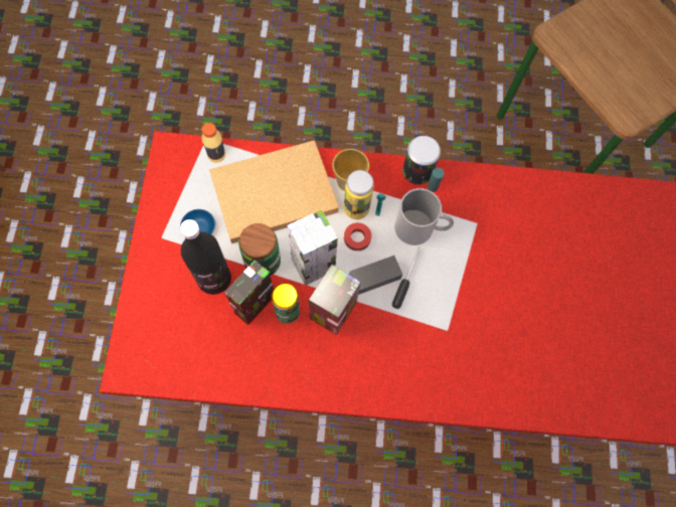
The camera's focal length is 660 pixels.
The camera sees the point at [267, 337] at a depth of 143 centimeters.
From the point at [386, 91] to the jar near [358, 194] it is 111 centimeters.
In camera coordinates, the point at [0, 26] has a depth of 244 centimeters.
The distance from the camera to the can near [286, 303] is 132 centimeters.
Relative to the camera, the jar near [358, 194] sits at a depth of 139 centimeters.
